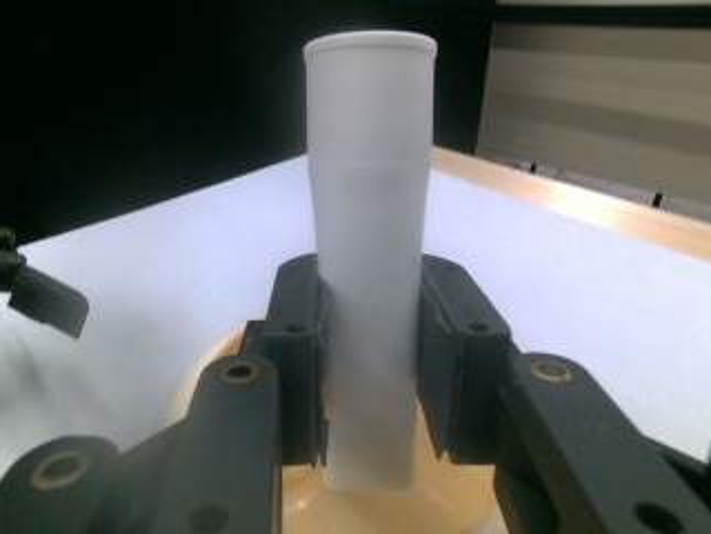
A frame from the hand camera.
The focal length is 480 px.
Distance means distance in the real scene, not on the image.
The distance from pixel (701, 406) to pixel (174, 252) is 0.346 m.
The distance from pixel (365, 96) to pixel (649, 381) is 0.230 m.
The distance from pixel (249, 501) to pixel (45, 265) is 0.406 m.
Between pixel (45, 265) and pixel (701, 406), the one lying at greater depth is pixel (45, 265).
